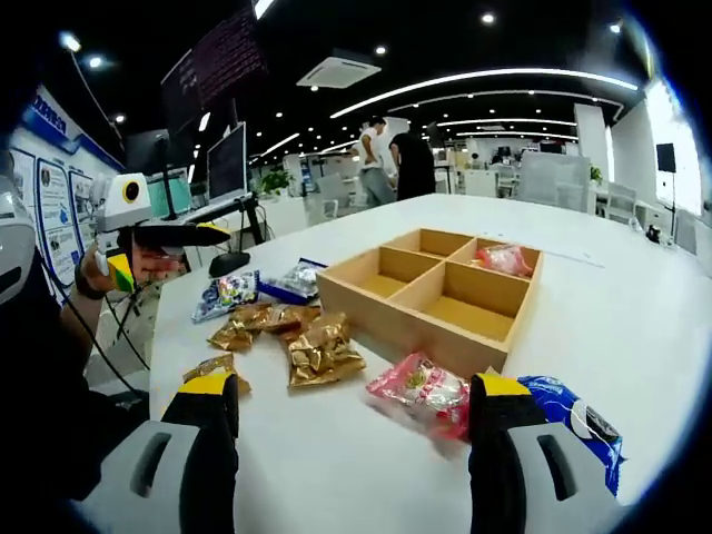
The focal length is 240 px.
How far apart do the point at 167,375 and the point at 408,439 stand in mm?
247

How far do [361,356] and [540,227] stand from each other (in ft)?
1.854

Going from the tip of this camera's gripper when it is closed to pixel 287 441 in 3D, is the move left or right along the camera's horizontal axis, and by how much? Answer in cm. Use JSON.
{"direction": "left", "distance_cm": 5.6}

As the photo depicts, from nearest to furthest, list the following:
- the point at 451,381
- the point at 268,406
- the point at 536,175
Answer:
the point at 451,381 < the point at 268,406 < the point at 536,175

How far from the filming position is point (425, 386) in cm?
13.1

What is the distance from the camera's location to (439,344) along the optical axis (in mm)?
153

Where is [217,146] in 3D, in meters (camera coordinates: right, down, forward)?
(-0.536, -0.490, 0.710)

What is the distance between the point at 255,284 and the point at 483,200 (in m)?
0.885

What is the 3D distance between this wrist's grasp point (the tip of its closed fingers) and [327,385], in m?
0.063

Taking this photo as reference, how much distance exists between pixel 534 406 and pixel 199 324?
358 mm

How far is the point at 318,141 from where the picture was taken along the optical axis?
4826 millimetres

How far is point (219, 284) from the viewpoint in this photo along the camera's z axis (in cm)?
31.2

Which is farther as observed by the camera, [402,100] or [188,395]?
[402,100]

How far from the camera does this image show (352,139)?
4774mm

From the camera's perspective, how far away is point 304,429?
13.2 centimetres

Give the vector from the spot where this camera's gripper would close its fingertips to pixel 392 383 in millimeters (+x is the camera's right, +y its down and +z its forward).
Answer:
(14, 21, 18)

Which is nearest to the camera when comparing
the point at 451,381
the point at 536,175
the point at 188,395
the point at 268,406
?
the point at 188,395

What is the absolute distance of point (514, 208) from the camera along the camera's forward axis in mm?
657

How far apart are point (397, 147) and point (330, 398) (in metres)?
2.948

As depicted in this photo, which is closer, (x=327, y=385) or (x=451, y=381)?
(x=451, y=381)

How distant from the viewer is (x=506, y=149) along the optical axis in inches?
164.99

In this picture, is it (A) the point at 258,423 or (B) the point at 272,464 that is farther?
(A) the point at 258,423

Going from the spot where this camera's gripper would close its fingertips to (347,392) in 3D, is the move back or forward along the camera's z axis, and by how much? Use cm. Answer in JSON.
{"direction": "forward", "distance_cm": 3.3}

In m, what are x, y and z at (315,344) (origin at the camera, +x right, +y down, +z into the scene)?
(-0.034, 0.064, 0.197)

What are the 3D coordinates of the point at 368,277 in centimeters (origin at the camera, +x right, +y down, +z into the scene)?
(1.9, 0.8, 31.0)

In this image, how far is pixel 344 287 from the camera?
223 mm

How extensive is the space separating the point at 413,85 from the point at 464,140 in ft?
6.963
